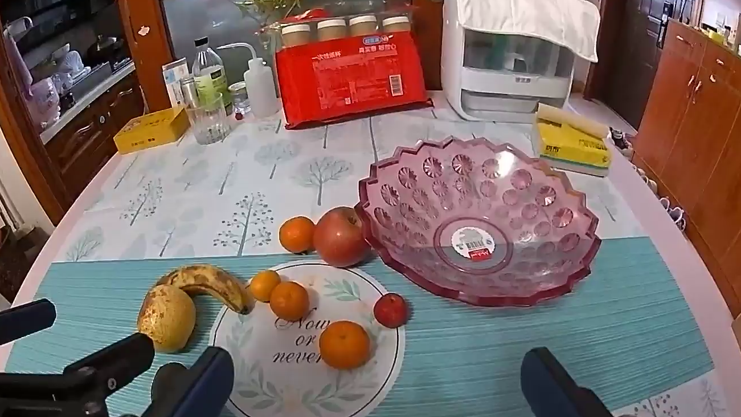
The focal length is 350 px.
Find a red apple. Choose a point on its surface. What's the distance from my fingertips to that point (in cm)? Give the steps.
Where the fingertips would meet: pixel (379, 344), depth ≈ 12.9 cm
Red apple: pixel (340, 237), depth ≈ 36.3 cm
Ahead = object depth - fingertip depth = 36.3 - 12.9 = 23.4 cm
Right of the fingertips ≈ -3.9 cm
Down from the fingertips ≈ -4.8 cm
Straight-line distance = √(ahead² + right² + down²) = √(23.4² + (-3.9)² + (-4.8)²) = 24.2 cm
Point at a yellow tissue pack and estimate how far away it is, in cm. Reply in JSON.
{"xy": [573, 141], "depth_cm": 49.6}
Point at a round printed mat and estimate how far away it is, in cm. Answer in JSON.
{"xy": [302, 387], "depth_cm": 30.0}
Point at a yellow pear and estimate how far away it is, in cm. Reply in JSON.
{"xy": [167, 316], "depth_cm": 29.3}
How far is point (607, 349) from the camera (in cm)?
30.4
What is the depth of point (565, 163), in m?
0.516
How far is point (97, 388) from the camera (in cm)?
9.0
